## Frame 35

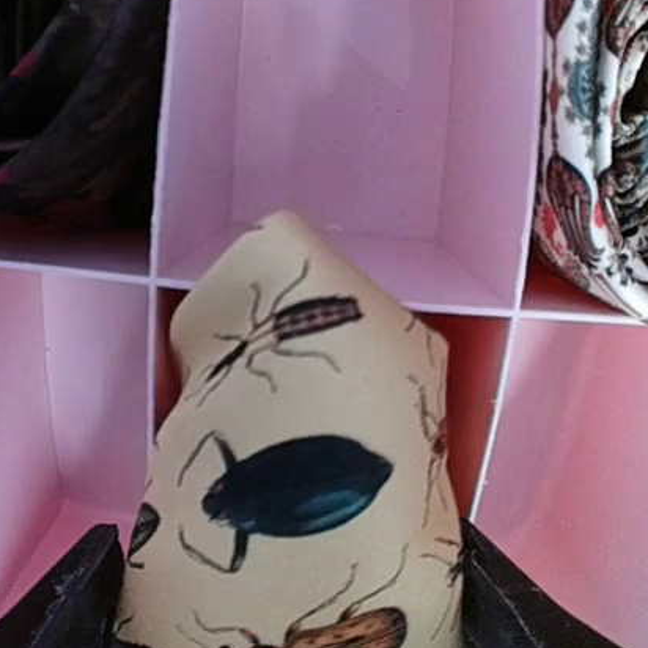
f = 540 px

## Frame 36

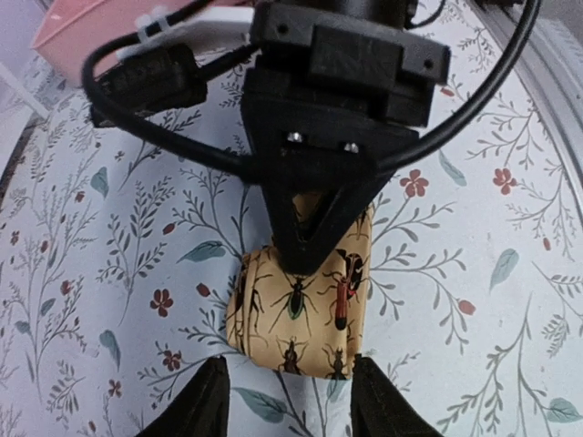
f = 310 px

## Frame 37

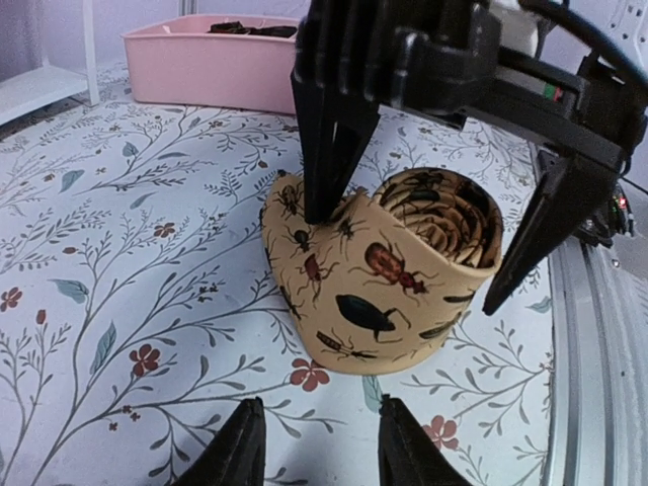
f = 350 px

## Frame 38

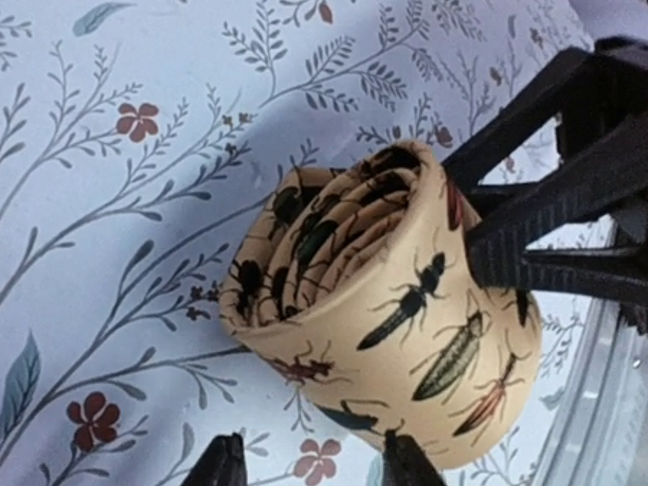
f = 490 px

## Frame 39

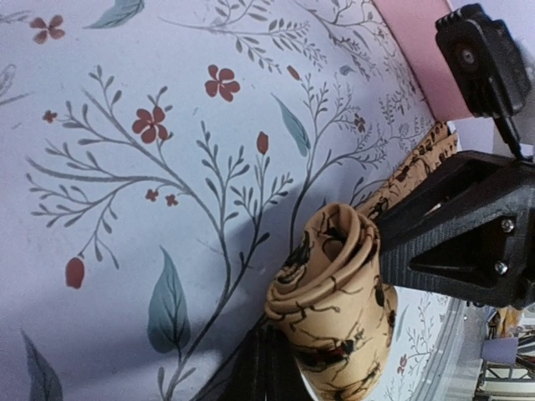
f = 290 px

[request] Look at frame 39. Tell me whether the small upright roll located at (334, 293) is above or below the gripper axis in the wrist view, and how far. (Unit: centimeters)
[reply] Up by 2.8 centimetres
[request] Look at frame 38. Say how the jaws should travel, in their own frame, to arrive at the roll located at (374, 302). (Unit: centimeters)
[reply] Right by 1.2 centimetres, up by 2.8 centimetres, forward by 1.7 centimetres
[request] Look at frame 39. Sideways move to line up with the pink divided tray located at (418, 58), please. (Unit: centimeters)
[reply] Right by 18.7 centimetres
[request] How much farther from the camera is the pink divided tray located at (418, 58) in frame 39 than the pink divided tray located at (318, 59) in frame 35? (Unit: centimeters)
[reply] 15.4 centimetres
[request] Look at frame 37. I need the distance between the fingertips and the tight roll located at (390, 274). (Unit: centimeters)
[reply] 5.2 centimetres
